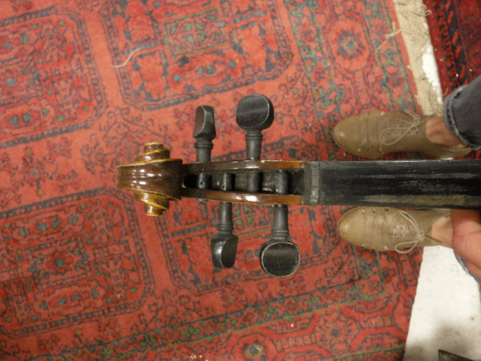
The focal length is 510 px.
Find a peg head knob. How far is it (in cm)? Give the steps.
Pixel: (280, 257)
Edge pixels: (259, 257), (300, 259)
Size in the image = √((300 − 259)² + (259 − 257)²) = 41 px
Real size ≈ 2.3 cm
Depth = focal length × real size / size in the image = 510 × 2.3 / 41 = 28.6 cm
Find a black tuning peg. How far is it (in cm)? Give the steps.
Pixel: (280, 241)
Edge pixels: (279, 276), (282, 171)
Size in the image = √((282 − 279)² + (276 − 171)²) = 105 px
Real size ≈ 6.0 cm
Depth = focal length × real size / size in the image = 510 × 6.0 / 105 = 29.1 cm
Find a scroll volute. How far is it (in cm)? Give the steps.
Pixel: (152, 178)
Edge pixels: (144, 144), (161, 212)
Size in the image = √((161 − 144)² + (212 − 144)²) = 70 px
Real size ≈ 4.0 cm
Depth = focal length × real size / size in the image = 510 × 4.0 / 70 = 29.1 cm
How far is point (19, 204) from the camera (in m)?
0.425
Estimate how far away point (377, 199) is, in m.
0.281
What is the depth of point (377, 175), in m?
0.279
